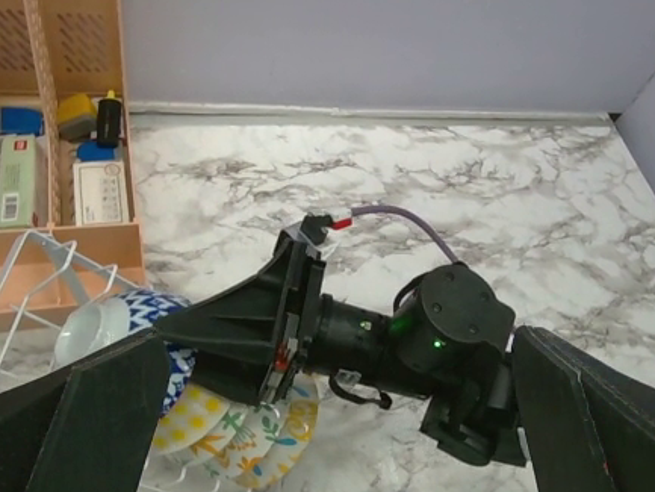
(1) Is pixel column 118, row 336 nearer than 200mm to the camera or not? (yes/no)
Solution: No
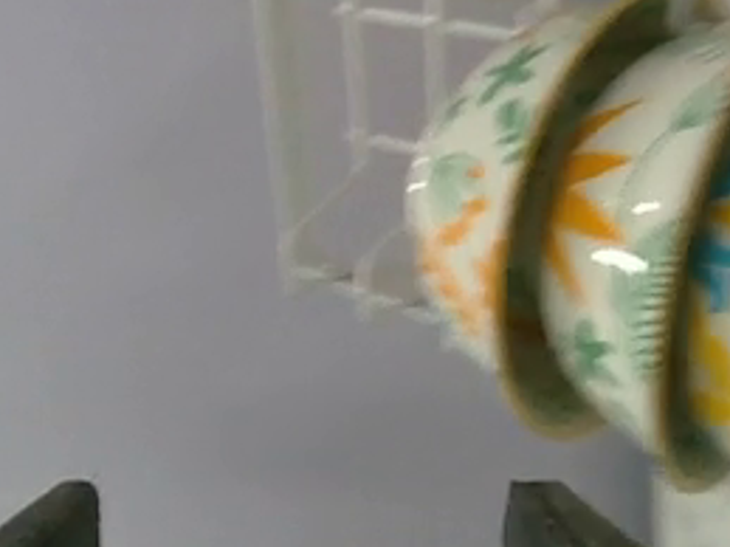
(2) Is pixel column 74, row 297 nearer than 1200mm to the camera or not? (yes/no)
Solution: Yes
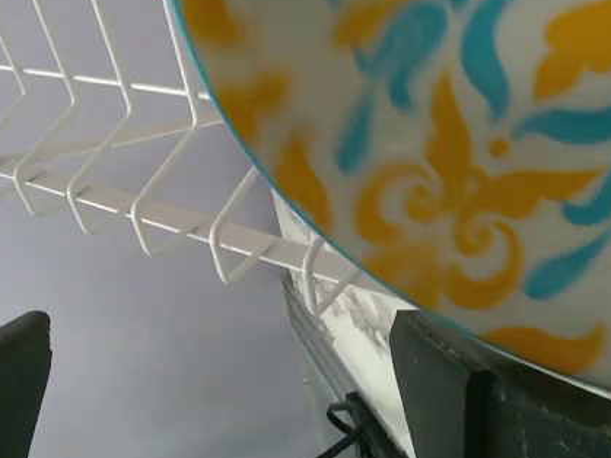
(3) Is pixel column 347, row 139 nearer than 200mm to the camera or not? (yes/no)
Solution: Yes
